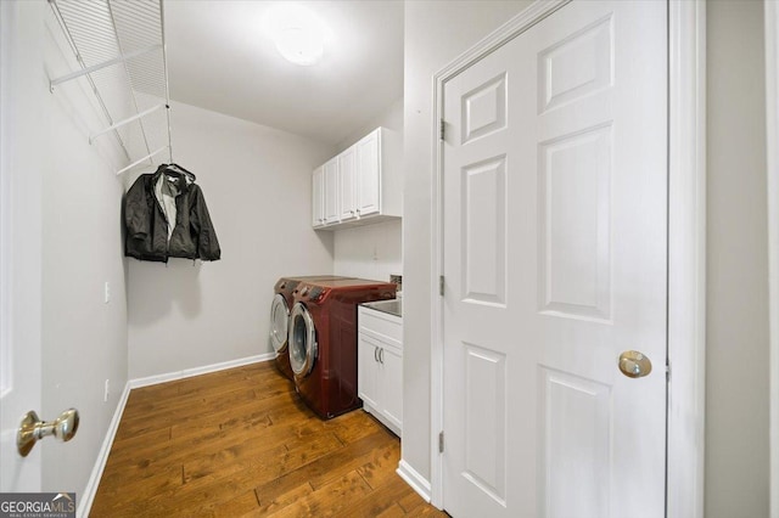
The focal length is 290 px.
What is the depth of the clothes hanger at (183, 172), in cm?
256.2
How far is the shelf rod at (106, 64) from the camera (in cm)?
94.3
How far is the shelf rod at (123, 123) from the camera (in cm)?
137.6
